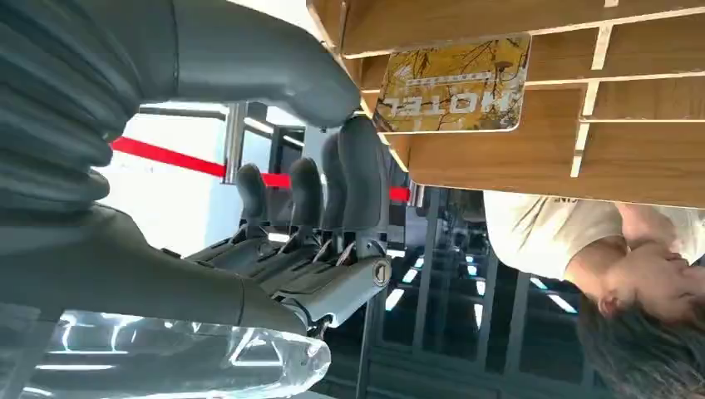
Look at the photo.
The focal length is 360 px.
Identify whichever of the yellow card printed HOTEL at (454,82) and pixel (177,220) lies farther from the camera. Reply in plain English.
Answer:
Pixel (177,220).
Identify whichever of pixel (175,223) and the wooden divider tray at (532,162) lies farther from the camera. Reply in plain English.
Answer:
Pixel (175,223).
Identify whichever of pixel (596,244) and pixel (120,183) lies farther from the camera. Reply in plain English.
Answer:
Pixel (120,183).
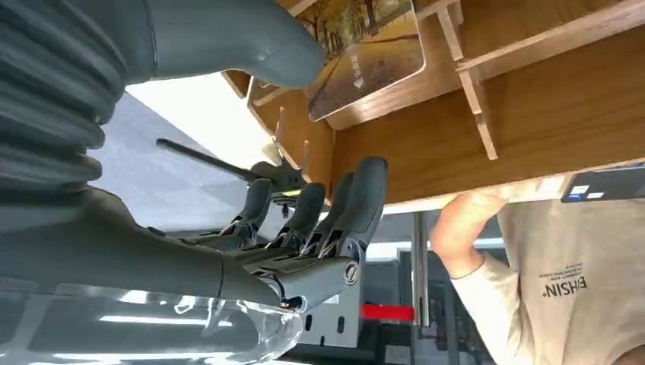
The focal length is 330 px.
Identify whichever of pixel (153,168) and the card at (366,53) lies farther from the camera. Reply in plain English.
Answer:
Pixel (153,168).
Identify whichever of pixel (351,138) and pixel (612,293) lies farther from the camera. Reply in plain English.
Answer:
Pixel (612,293).
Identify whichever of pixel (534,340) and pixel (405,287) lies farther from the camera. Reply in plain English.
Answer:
Pixel (405,287).
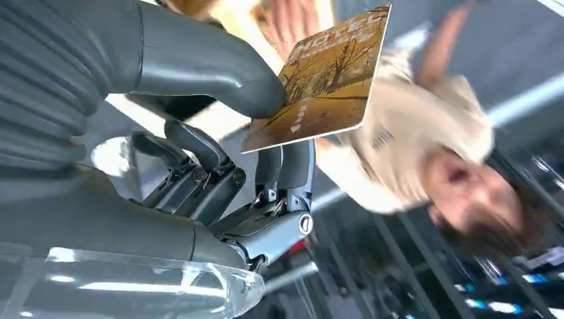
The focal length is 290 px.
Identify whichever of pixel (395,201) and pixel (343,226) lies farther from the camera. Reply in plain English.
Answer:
Pixel (343,226).
